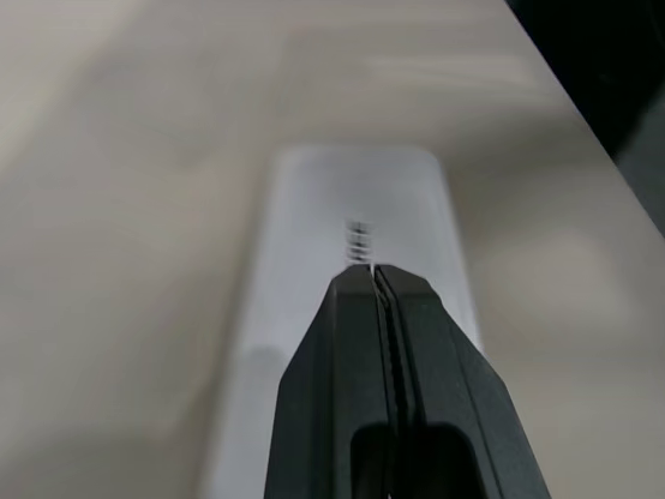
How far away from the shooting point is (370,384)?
62mm

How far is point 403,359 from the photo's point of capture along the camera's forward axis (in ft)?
0.215

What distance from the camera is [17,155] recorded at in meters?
0.285

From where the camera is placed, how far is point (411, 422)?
6.0cm

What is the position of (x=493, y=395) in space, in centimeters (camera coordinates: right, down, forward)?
(2.2, 2.0, 6.4)

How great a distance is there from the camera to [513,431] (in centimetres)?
6.1

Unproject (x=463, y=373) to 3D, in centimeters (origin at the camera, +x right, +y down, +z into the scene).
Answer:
(1.8, 1.7, 6.5)

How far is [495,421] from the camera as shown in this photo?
0.200 feet

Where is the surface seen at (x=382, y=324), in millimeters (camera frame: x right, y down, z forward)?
(7, 11, 71)

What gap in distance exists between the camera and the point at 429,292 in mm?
77

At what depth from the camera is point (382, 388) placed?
6.2 cm

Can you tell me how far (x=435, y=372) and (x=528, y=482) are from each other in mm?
17

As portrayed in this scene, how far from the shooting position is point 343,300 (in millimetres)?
75
